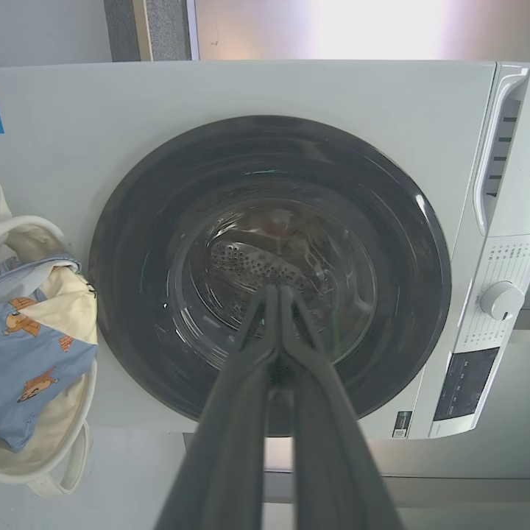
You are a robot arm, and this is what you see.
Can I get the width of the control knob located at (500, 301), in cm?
The control knob located at (500, 301): about 5.4 cm.
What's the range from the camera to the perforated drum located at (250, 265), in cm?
Maybe 55.1 cm.
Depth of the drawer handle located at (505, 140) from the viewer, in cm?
Approximately 43.1 cm.
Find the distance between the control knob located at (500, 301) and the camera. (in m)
0.504 m from the camera.
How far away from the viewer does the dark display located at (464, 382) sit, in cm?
Around 60.0 cm.
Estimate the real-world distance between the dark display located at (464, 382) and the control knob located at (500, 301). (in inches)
Close to 6.9 in.
